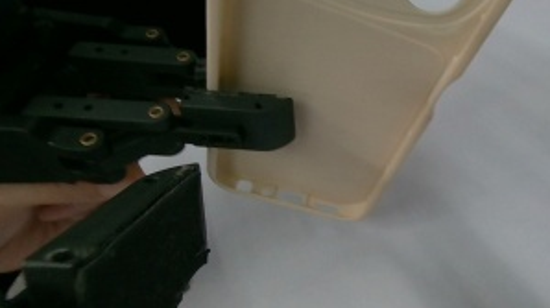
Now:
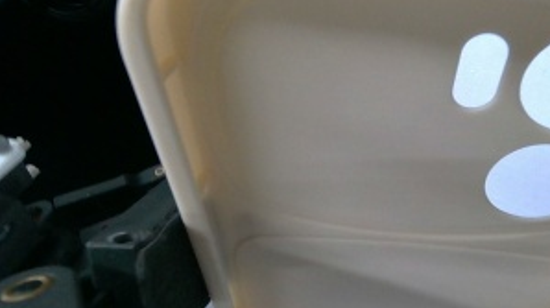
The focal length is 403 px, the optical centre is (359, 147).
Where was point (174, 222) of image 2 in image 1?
moved
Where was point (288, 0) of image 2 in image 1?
out of view
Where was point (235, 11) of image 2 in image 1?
out of view
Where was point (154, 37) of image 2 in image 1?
out of view
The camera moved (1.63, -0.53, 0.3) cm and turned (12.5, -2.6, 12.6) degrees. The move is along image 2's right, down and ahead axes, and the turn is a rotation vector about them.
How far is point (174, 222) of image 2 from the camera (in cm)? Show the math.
In image 1: it moved, so can't triangulate
Depth ≈ 7.1 cm
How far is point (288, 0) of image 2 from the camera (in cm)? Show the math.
In image 1: out of view, so can't triangulate
Depth ≈ 5.5 cm
